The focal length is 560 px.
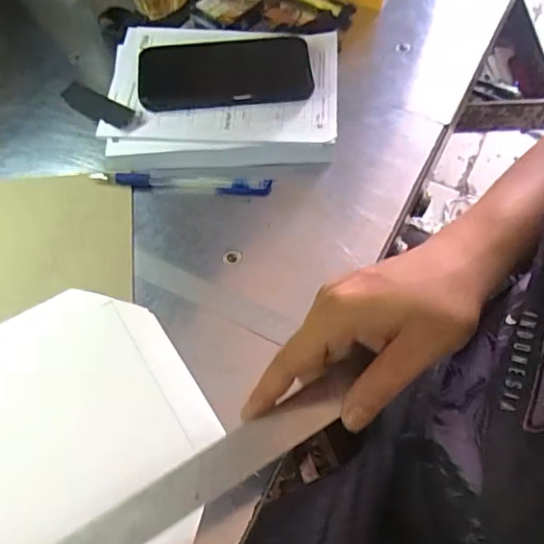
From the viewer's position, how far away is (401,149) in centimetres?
52.1

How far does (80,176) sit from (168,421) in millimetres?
237

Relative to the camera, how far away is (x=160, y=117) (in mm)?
512

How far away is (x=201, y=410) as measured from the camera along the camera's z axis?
398 mm

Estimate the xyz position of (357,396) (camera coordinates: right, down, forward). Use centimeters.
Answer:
(5.0, 7.4, 32.9)

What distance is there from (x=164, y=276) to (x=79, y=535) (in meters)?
0.203

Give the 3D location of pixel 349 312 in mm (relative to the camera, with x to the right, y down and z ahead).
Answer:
(45, 24, 321)

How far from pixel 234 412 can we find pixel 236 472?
0.069 metres

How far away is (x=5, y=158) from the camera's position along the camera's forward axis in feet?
1.670

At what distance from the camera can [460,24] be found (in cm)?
169.8

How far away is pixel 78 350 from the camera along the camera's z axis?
0.419 m

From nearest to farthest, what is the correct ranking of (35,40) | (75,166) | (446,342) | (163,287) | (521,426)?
(521,426)
(446,342)
(163,287)
(75,166)
(35,40)

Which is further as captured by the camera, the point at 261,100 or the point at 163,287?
the point at 261,100

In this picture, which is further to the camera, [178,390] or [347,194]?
[347,194]

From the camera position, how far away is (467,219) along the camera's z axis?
1.205ft

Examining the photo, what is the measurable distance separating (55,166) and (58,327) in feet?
0.518

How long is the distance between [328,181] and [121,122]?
0.196 m

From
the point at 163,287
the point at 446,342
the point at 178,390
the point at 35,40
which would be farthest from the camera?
the point at 35,40

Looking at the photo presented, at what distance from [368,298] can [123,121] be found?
1.009ft

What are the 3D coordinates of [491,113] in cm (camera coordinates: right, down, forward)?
(29.0, -20.9, 73.3)

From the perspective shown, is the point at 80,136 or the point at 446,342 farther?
the point at 80,136

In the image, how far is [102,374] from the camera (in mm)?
411

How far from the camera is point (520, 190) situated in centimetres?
37.3
